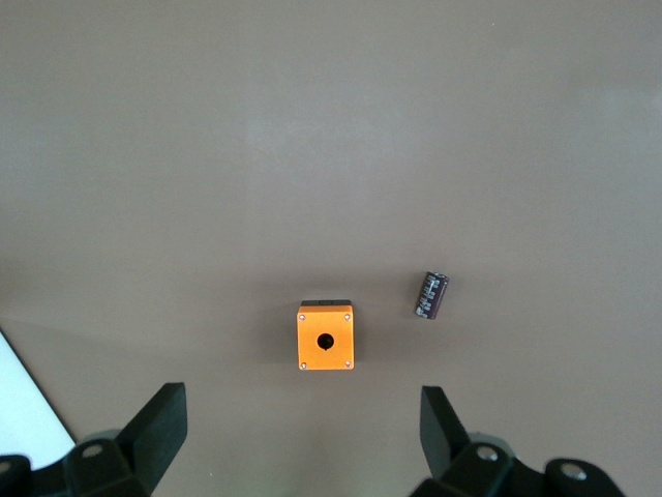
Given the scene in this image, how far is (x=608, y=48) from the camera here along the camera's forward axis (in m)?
0.519

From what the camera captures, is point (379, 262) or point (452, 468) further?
point (379, 262)

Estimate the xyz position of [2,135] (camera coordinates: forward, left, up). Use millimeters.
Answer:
(545, 455, 158)

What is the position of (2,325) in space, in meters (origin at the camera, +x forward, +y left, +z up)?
(0.587, 0.490, -0.112)

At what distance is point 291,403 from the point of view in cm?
60.0

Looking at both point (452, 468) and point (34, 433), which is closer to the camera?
point (452, 468)

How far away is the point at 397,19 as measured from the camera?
516 millimetres

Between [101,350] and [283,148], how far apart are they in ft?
1.321

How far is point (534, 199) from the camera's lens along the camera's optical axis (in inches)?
21.64

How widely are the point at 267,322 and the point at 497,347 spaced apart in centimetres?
33.7

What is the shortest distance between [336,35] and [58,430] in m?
0.702

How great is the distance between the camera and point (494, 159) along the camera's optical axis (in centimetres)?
54.2

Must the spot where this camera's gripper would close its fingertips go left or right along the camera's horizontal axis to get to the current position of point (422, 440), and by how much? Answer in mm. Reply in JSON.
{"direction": "right", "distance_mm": 44}

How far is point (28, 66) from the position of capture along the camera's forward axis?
1.742 ft

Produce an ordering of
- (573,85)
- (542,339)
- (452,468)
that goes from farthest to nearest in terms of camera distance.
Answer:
1. (542,339)
2. (573,85)
3. (452,468)

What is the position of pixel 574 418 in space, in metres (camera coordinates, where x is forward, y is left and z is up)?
(0.598, -0.364, -0.254)

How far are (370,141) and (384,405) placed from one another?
38.5 centimetres

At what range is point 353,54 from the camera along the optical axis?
1.718ft

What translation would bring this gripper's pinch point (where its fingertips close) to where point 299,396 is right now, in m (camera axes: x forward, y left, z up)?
(0.434, 0.040, -0.159)

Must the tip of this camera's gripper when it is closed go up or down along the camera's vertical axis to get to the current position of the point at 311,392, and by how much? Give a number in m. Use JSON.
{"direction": "down", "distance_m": 0.154}

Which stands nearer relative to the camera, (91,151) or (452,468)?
(452,468)

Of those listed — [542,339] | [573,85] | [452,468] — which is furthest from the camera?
[542,339]

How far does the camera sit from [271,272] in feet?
1.870

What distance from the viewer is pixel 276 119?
53.7 cm

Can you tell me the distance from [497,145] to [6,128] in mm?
670

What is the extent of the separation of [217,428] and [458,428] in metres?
0.579

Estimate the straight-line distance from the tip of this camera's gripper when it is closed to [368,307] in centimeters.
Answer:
41.7
